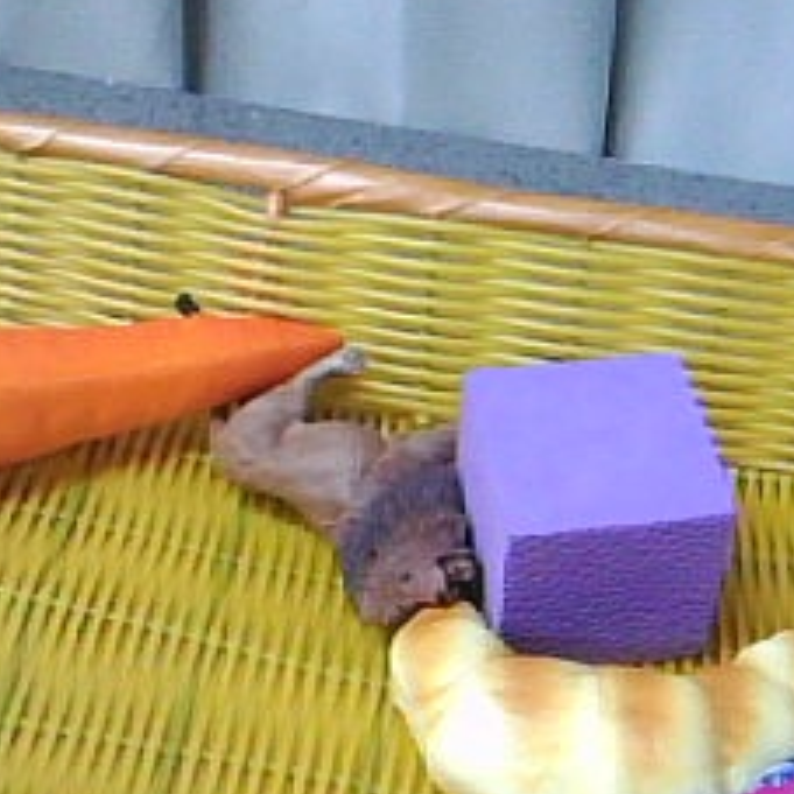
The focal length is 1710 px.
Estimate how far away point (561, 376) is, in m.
0.46
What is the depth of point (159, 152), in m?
0.51
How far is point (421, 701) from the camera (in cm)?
42.2
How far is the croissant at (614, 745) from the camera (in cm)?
41.0
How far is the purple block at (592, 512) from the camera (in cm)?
43.6
